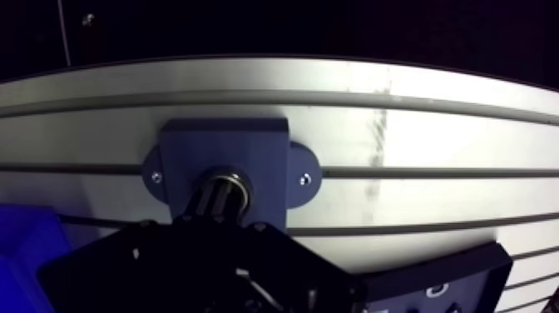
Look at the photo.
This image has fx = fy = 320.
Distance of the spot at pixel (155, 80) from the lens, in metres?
0.182 m.
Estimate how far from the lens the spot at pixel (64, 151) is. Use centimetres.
20.3 cm.
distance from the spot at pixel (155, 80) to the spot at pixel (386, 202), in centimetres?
17.7 cm.
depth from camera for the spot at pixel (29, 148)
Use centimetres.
20.2 cm.
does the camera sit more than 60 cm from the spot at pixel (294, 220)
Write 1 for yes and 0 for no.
0
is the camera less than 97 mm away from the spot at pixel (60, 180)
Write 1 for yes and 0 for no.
0
